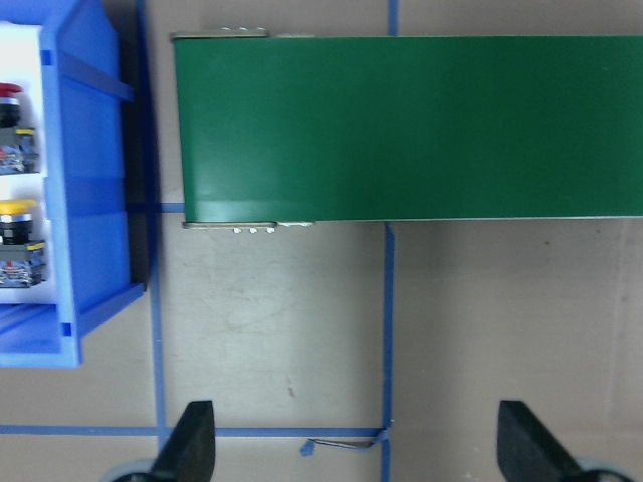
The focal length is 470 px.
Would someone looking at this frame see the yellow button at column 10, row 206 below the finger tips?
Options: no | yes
no
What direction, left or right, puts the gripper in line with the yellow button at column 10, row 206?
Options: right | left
left
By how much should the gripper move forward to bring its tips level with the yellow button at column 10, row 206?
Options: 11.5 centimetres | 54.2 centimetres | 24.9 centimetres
24.9 centimetres
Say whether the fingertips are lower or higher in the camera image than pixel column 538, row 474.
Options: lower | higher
higher
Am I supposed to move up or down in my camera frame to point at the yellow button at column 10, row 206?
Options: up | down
up
